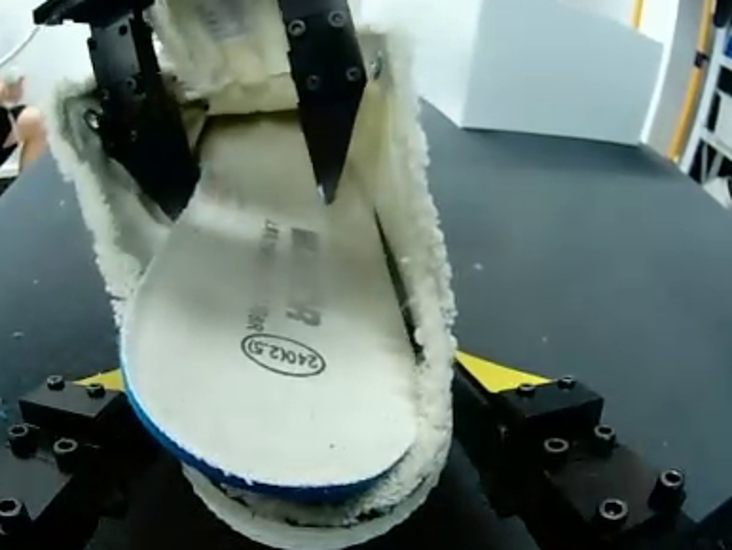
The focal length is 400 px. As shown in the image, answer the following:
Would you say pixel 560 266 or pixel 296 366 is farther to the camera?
pixel 560 266

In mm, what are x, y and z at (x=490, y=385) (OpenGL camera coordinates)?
(31, -28, -93)

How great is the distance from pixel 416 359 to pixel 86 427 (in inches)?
2.99

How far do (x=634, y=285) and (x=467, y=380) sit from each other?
16.2 cm

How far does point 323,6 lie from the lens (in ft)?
0.326

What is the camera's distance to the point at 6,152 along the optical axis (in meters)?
0.881

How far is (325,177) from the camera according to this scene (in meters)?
0.125

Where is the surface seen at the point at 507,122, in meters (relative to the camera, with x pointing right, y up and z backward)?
(0.141, 0.142, -0.353)

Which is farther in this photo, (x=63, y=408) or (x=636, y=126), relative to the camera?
(x=636, y=126)

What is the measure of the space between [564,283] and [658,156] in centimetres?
38.6

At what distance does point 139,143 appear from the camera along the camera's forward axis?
11.3cm

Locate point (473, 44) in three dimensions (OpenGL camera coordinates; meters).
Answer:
(0.098, 0.191, -0.294)

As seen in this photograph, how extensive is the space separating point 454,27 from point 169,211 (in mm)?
318

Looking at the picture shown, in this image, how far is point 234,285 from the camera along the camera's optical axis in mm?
102

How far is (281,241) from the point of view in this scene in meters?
0.117

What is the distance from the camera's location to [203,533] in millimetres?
88

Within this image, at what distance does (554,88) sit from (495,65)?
0.258 ft

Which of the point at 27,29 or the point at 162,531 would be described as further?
the point at 27,29

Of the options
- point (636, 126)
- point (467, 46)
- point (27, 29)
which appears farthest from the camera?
point (27, 29)

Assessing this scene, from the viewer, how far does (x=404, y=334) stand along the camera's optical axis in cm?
10.2

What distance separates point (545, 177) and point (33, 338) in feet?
1.099

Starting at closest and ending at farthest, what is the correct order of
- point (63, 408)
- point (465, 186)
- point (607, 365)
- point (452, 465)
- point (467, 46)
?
point (63, 408) < point (452, 465) < point (607, 365) < point (465, 186) < point (467, 46)

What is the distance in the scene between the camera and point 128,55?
10.1cm
